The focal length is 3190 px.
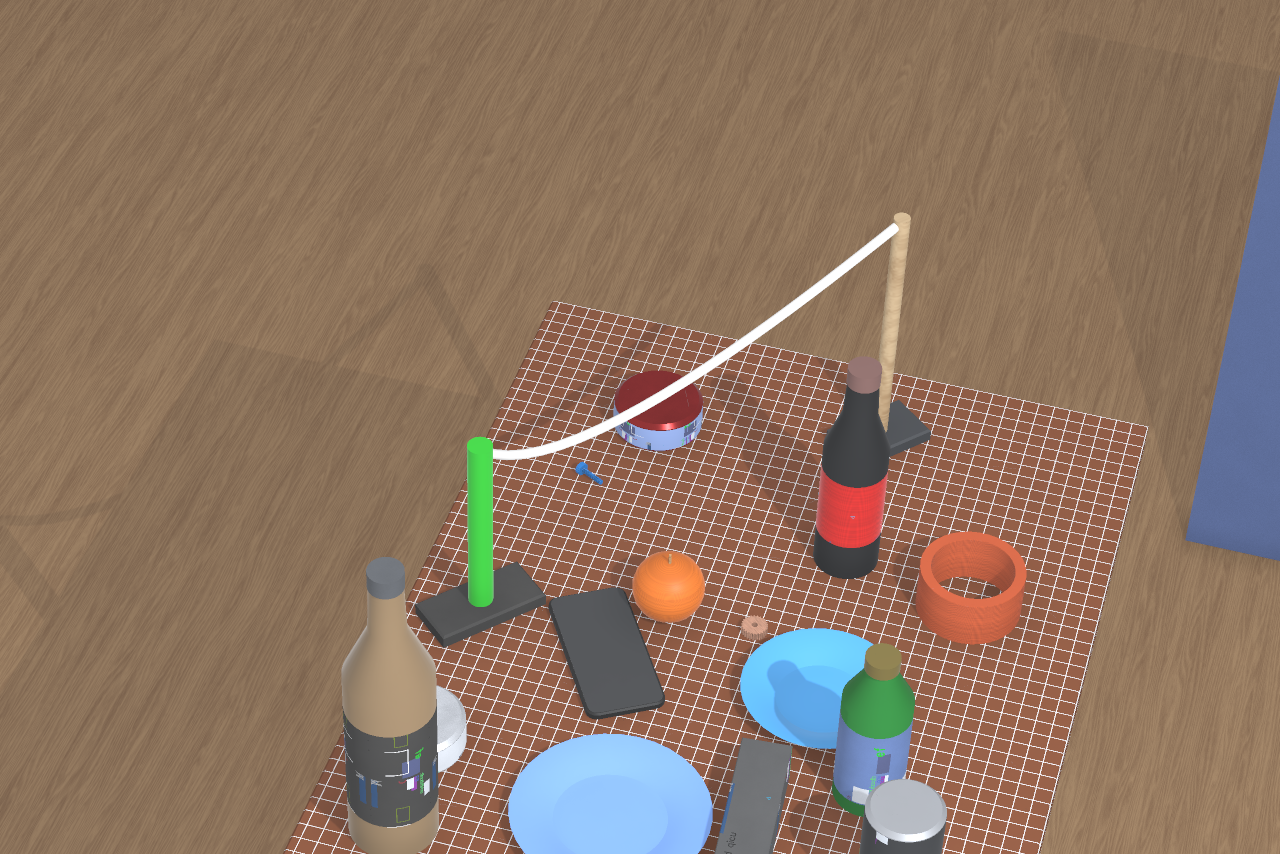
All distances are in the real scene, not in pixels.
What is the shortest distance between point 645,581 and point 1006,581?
1.093 ft

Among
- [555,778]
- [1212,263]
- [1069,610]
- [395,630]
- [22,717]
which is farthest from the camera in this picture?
[1212,263]

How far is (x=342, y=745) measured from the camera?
9.009 ft

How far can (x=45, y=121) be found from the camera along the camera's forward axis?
191.53 inches

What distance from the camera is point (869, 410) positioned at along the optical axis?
2.796 meters

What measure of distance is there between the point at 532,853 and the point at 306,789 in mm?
1288

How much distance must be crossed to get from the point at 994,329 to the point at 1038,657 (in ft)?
5.784

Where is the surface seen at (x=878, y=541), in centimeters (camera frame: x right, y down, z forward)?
(21.7, 10.4, 290.6)

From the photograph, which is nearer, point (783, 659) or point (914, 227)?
point (783, 659)

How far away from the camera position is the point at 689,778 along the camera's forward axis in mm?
2712

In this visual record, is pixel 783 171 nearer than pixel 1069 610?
No

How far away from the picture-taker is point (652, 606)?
2.833m

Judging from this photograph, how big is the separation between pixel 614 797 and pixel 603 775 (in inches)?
1.03

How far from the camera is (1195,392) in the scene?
14.706 ft

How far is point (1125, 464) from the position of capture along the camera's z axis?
304.0cm

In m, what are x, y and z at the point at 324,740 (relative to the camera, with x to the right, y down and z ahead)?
(-0.391, 0.388, 3.950)

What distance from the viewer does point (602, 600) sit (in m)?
2.873

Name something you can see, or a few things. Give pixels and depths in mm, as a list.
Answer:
- bottle (872,728): 2629 mm
- plate (610,799): 2704 mm
